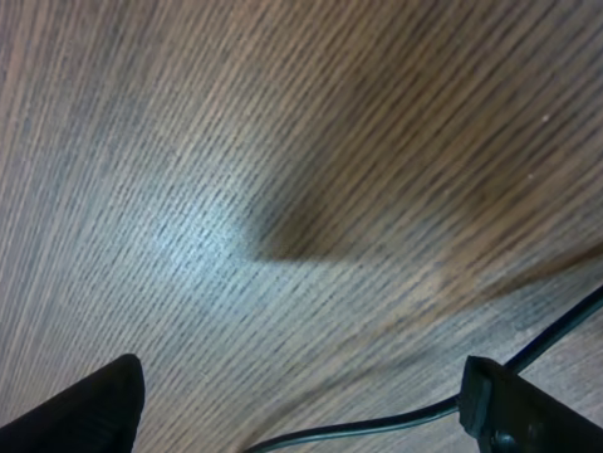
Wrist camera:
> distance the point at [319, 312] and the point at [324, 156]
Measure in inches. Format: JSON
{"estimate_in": 1.9}
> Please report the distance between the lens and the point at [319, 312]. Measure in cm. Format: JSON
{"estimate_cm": 12.4}
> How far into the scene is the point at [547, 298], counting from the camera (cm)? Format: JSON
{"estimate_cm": 10.3}
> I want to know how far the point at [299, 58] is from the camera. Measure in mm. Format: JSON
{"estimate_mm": 96}
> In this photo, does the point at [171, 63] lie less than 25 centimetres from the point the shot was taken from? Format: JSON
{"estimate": true}
